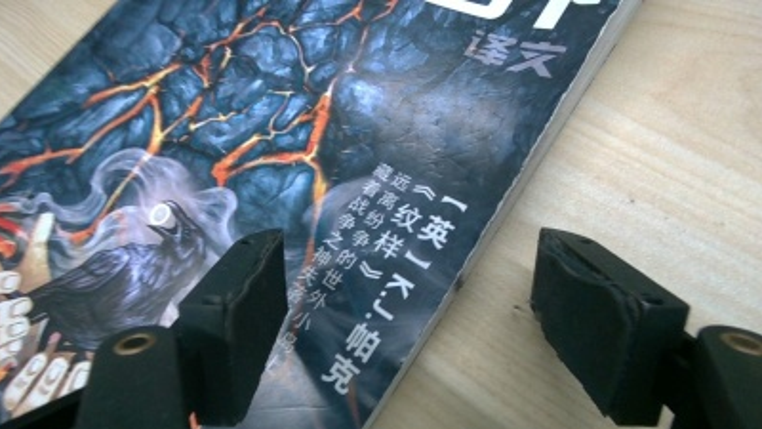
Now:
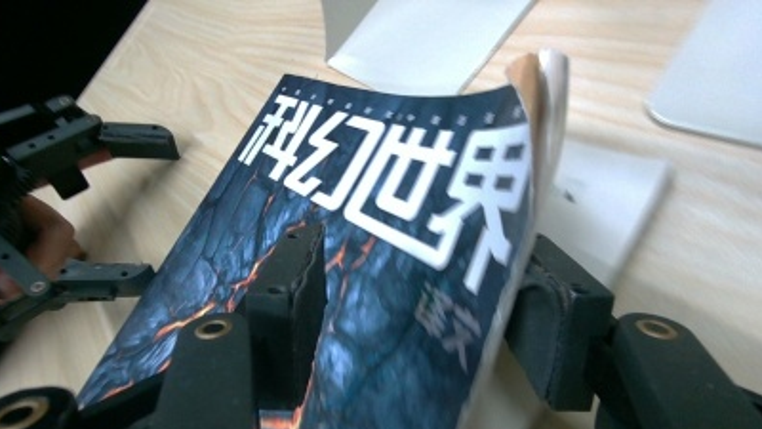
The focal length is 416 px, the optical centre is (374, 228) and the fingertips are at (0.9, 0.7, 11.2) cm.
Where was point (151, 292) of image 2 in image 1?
[73, 59]
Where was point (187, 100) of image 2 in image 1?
out of view
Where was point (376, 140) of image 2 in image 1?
out of view
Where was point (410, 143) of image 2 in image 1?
out of view
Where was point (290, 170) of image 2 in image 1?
out of view
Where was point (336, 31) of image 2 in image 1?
out of view
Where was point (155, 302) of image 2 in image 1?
[81, 68]
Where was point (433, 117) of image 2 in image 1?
out of view
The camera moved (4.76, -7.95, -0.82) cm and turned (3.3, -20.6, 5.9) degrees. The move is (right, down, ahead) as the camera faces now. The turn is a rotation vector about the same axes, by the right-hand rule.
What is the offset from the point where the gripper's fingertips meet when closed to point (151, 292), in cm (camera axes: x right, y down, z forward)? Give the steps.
Same point in image 1: (73, 59)
Lens distortion: small
Without the rotation = (73, 59) rotated by (-3.3, 20.6, -5.9) degrees = (252, 130)
Shift in y = 130 − 292 = -162 px
Pixels from centre = 130 − 228 = -98 px
Depth = (focal length × move down − pixels from centre × move ahead) / shift = (416 × (-7.95) − (-98) × (-0.82)) / (-162) = (-3307.2 − 80.36) / (-162) = -3387.56 / (-162) = 20.9 cm
Right of the camera = (x − centre x) × depth / focal length = (151 − 374) × 20.9 / 416 = -11.2 cm
Down from the camera = (y − centre y) × depth / focal length = (292 − 228) × 20.9 / 416 = 3.2 cm
From the fingertips = (right, down, depth) − fingertips = (-11.2, 3.2, 20.9) − (0.9, 0.7, 11.2) = (-12.1, 2.5, 9.7) cm
Between the fingers? no
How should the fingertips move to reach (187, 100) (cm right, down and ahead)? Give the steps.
Same point in image 1: out of view, so can't triangulate
Estimated depth ≈ 30.1 cm
Right of the camera ≈ -13.6 cm
Down from the camera ≈ -9.4 cm
From the fingertips = (right, down, depth) − fingertips = (-13.6, -9.4, 30.1) − (0.9, 0.7, 11.2) = (-14.5, -10.1, 18.9) cm
Between the fingers? no
